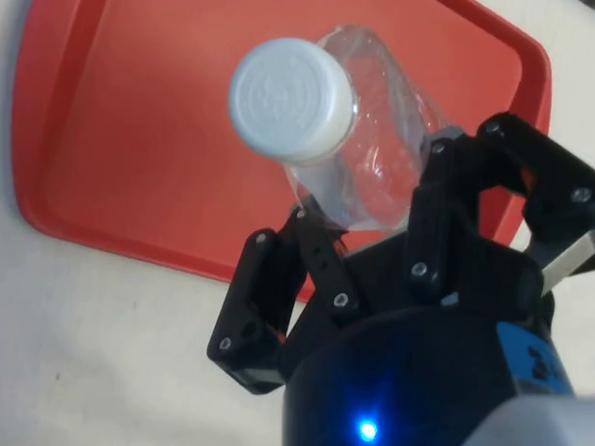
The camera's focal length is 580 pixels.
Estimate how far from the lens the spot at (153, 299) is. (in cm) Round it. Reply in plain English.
The distance from the camera to the spot at (153, 299) is 42 cm.
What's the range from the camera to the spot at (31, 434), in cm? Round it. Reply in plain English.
The spot at (31, 434) has a depth from the camera of 40 cm.
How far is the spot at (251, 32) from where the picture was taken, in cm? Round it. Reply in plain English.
The estimated depth of the spot at (251, 32) from the camera is 40 cm.
